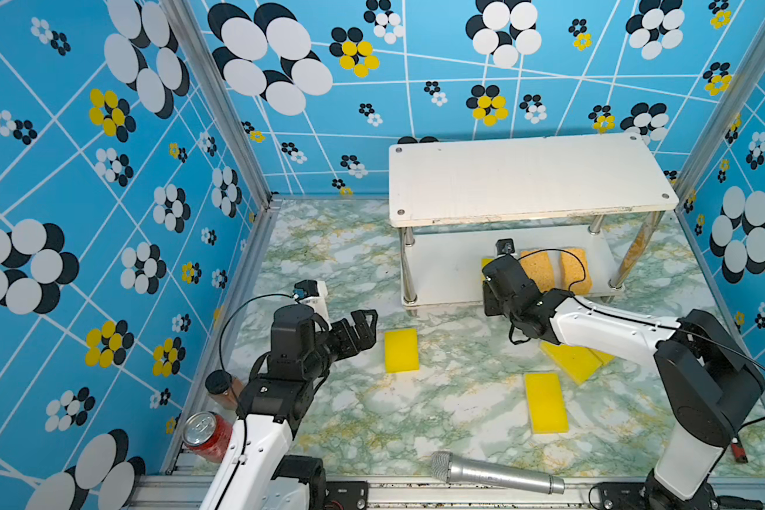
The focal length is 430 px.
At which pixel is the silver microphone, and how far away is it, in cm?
(448, 468), 75.2 cm
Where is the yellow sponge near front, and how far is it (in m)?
(544, 391), 0.895 m
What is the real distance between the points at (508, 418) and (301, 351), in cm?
45.0
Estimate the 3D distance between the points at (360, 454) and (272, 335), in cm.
35.3
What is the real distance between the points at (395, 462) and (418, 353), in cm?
21.0
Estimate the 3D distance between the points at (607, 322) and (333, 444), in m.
0.57
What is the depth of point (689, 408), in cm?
48.6
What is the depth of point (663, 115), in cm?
106.3
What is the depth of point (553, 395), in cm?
87.7
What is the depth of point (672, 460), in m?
0.61
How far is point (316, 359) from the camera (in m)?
0.66
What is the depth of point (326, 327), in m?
0.72
